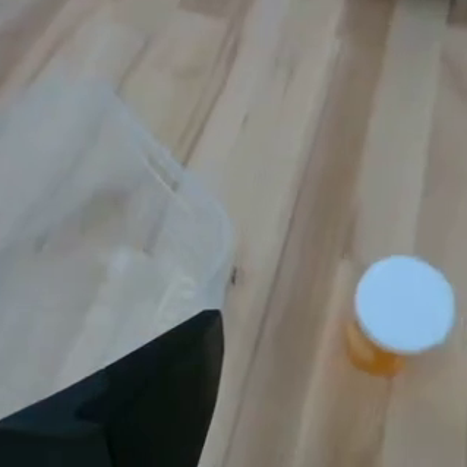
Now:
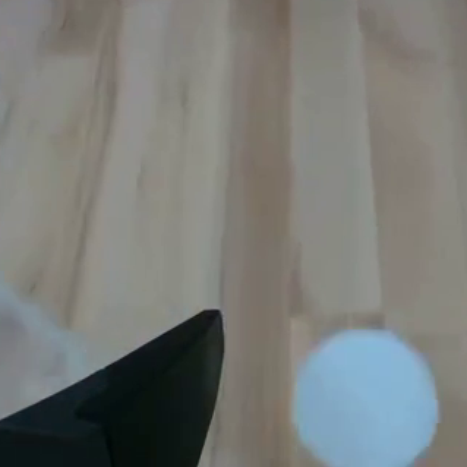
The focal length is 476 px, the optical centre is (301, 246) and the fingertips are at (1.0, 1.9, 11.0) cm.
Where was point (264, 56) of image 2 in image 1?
[361, 63]
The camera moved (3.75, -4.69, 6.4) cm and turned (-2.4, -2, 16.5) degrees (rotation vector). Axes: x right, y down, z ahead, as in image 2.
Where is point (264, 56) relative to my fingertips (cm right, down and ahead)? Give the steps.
Same point in image 1: (361, 63)
Lens distortion: small
Without the rotation = (361, 63) rotated by (2.4, 2, -16.5) degrees = (320, 27)
Disparity in x = 320 - 264 = 56 px
Pixels from centre = 320 - 301 = 19 px
Depth = (focal length · move right - pixels from centre · move ahead) / disparity = (476 · 3.75 - 19 · 6.4) / 56 = (1785 - 121.6) / 56 = 1663.4 / 56 = 29.7 cm
Right of the camera = (x - centre x) · depth / focal length = (264 - 301) · 29.7 / 476 = -2.3 cm
Down from the camera = (y - centre y) · depth / focal length = (56 - 246) · 29.7 / 476 = -11.9 cm
Offset = (right, down, depth) - fingertips = (-2.3, -11.9, 29.7) - (1.0, 1.9, 11.0) = (-3.3, -13.8, 18.7) cm
If I closed now, would that point be between the fingertips? no
